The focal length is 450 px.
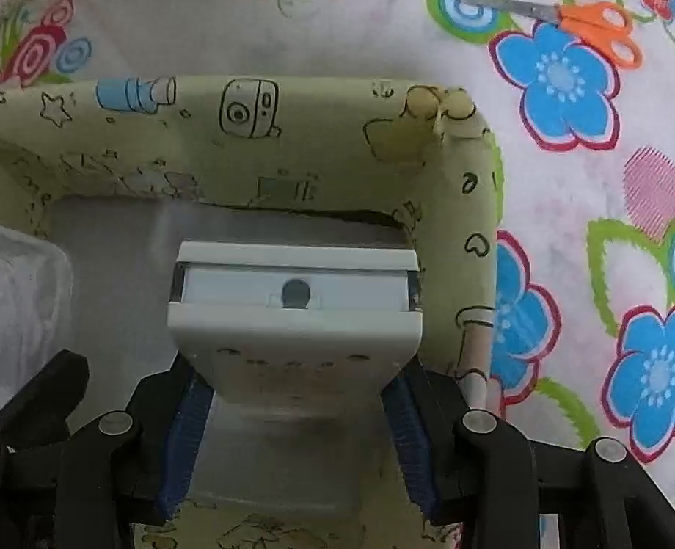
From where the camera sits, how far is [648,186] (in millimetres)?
208

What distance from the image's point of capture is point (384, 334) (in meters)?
0.08

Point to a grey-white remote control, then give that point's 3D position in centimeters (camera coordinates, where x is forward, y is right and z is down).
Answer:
(296, 315), at (7.6, -0.7, 0.7)

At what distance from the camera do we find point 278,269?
3.09 inches

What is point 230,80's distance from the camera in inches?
4.36

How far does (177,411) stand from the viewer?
8.4 centimetres

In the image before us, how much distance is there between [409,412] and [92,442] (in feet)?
0.20

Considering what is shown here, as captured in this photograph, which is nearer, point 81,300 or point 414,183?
point 414,183

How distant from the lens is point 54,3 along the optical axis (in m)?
0.23

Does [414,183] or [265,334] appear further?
[414,183]

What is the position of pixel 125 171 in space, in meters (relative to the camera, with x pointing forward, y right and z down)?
(0.152, -0.079, -0.037)

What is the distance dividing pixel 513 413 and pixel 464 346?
0.12m

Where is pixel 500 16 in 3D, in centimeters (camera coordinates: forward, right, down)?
(22.2, 10.0, -14.8)

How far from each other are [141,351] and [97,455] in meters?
0.14

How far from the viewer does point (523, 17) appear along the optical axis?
0.730 ft

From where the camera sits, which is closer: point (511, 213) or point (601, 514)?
point (601, 514)

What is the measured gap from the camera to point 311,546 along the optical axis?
0.474 feet

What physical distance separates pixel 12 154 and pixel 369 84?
0.15 meters
